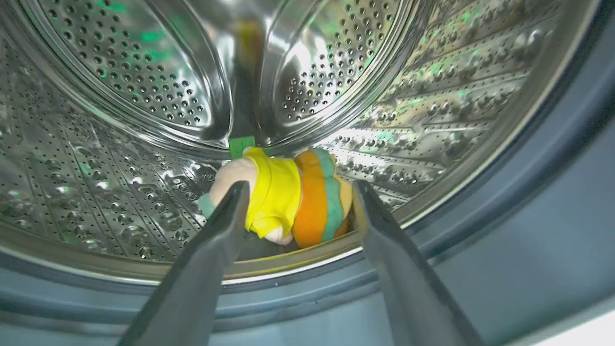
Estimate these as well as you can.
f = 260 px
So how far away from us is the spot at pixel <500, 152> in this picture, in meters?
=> The estimated depth of the spot at pixel <500, 152> from the camera is 0.160 meters.
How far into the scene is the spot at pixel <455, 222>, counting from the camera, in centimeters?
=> Along the camera's viewing axis, the spot at pixel <455, 222> is 17.2 centimeters out.
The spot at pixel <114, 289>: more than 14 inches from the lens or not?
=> No.
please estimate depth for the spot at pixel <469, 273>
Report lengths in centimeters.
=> The spot at pixel <469, 273> has a depth from the camera of 15.4 centimeters.
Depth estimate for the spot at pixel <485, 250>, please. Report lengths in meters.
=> The distance from the camera to the spot at pixel <485, 250> is 0.154 meters.
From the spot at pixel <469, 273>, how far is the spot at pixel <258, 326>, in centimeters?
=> From the spot at pixel <469, 273> to the spot at pixel <258, 326> it is 14.4 centimeters.
